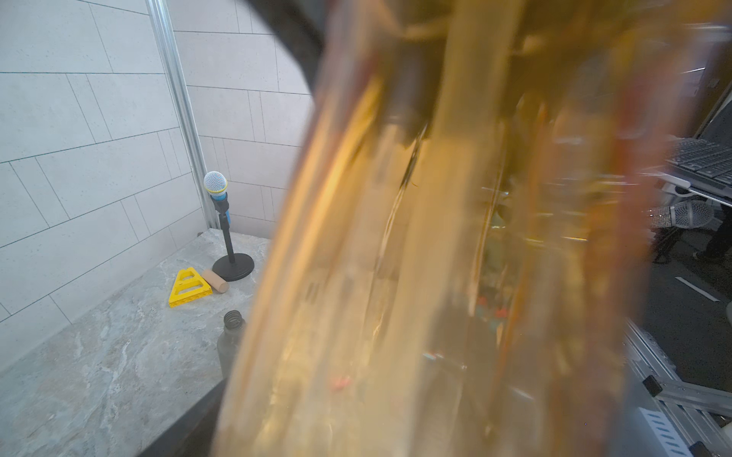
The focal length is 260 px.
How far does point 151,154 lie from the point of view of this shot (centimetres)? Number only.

69.2

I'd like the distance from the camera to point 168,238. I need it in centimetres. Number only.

77.9

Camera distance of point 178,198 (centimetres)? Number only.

78.7

